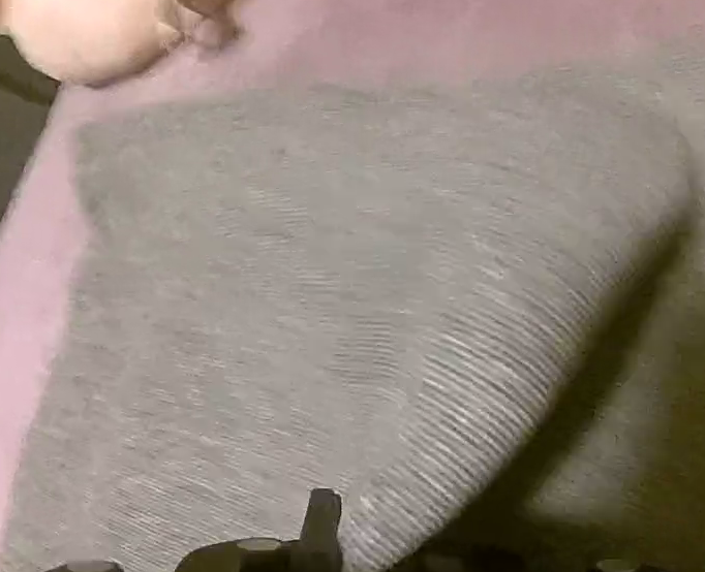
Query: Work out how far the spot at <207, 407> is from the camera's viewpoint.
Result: 208 mm.
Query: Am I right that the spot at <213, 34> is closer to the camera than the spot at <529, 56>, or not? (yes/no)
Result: No.
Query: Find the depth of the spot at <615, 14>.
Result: 184 mm.
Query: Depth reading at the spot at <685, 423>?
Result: 130 mm.
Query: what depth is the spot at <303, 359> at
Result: 192 mm.
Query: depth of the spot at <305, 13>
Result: 284 mm.
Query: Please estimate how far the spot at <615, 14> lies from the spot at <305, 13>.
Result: 137 mm.
